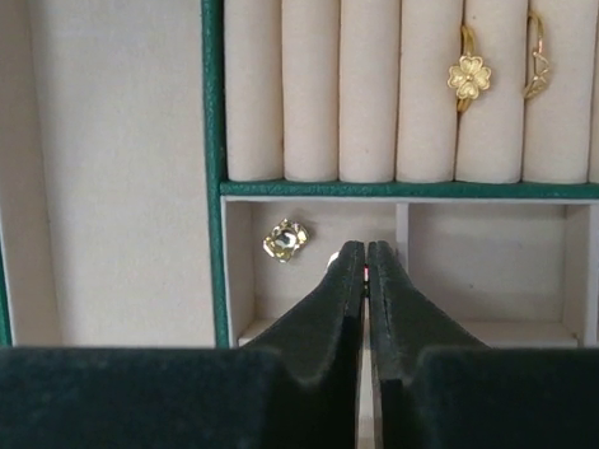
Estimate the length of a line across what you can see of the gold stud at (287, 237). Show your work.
True size ≈ 1.3 cm
Edges: (270, 256), (302, 223)
Apparent size = √((302 - 270)² + (256 - 223)²) = 46 px
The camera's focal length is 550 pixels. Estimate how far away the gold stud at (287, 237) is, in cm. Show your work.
Distance = focal length × true size / apparent size = 550 × 1.3 / 46 = 15.5 cm
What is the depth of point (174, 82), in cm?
15.5
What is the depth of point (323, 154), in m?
0.143
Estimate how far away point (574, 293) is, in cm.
15.0
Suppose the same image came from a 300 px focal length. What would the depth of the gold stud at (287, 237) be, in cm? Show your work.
Distance = focal length × true size / apparent size = 300 × 1.3 / 46 = 8.5 cm
